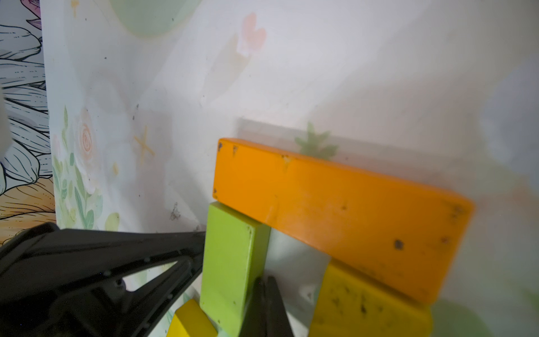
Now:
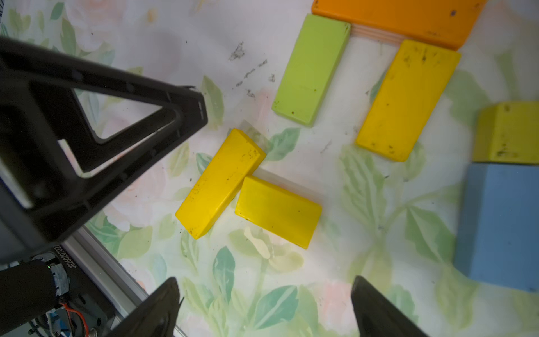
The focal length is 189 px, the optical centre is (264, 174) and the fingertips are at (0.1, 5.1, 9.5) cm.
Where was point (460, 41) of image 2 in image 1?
[425, 296]
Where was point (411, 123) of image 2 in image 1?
out of view
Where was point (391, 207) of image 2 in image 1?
out of view
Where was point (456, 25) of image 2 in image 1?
[409, 269]
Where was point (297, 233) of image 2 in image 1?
out of view
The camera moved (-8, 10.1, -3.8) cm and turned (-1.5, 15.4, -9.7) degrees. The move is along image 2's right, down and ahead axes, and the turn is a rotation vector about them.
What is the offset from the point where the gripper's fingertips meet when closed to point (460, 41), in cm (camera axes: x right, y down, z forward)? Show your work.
In image 1: (425, 296)
Lens distortion: small
Without the rotation = (425, 296) rotated by (1.5, -15.4, 9.7) degrees = (333, 289)
Disparity in y = 289 - 41 = 248 px
Pixels from centre = 289 - 174 = 115 px
Depth = (focal length * move down - pixels from centre * move ahead) / disparity = (189 * 10.1 - 115 * (-3.8)) / 248 = (1908.9 - (-437)) / 248 = 2345.9 / 248 = 9.5 cm
Right of the camera ~ 9.9 cm
Down from the camera ~ -6.3 cm
From the fingertips = (right, down, depth) - fingertips = (9.9, -6.3, 9.5) - (0.1, 5.1, 9.5) = (9.8, -11.4, 0.0) cm
Between the fingers? no
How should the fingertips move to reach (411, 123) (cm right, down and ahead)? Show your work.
In image 1: out of view, so can't triangulate
Depth ~ 10.7 cm
Right of the camera ~ 8.3 cm
Down from the camera ~ -2.7 cm
From the fingertips = (right, down, depth) - fingertips = (8.3, -2.7, 10.7) - (0.1, 5.1, 9.5) = (8.2, -7.8, 1.2) cm
Between the fingers? no
